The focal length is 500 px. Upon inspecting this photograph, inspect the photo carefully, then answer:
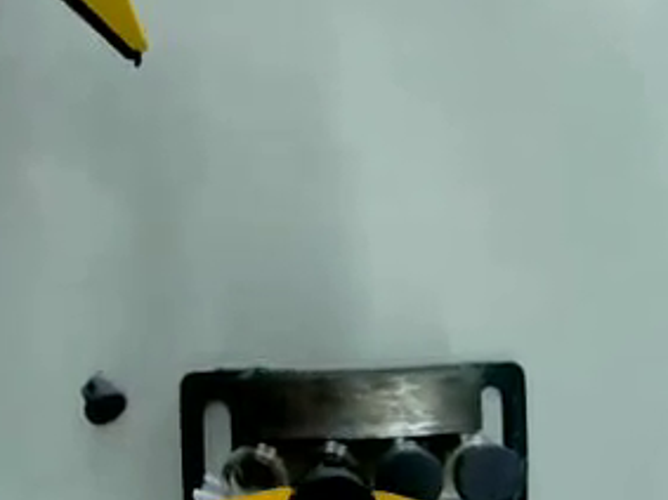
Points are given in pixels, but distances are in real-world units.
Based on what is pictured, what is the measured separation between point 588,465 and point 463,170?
5.64 inches

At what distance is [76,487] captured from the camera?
18.2 cm

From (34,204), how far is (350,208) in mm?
154

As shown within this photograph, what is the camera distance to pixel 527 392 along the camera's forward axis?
0.193 m

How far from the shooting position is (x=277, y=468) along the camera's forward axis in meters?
0.139

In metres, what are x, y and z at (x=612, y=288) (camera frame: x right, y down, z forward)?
(0.127, 0.017, 0.204)

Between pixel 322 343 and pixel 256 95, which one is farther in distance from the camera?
pixel 256 95

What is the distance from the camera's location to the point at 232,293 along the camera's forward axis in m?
0.204

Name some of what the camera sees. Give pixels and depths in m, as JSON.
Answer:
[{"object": "dark stopper", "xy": [331, 496], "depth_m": 0.113}]

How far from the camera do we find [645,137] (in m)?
0.223

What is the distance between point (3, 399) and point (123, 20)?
7.46 inches

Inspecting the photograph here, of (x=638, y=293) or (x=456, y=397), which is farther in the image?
(x=638, y=293)

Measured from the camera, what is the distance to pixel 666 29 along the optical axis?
24.4 cm

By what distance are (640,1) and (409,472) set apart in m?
0.308

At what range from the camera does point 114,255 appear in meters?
0.208

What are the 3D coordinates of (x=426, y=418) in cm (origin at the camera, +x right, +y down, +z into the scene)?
(2.9, 5.2, 14.8)

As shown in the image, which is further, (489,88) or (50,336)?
(489,88)

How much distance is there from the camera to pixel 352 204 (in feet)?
0.699
